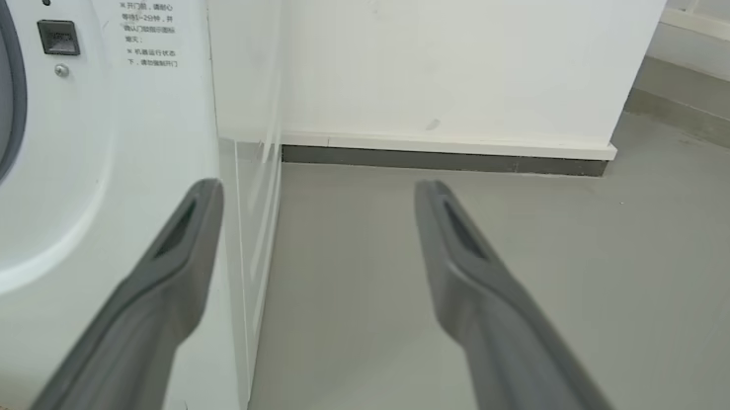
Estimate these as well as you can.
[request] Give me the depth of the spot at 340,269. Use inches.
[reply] ~32.1 in
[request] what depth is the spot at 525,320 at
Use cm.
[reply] ~8.1 cm
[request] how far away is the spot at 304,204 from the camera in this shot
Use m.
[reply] ~0.937 m
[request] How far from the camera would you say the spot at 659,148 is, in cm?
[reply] ~119.4 cm
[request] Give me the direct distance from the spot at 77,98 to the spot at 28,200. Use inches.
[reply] ~4.5 in
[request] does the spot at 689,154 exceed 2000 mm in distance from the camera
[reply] no
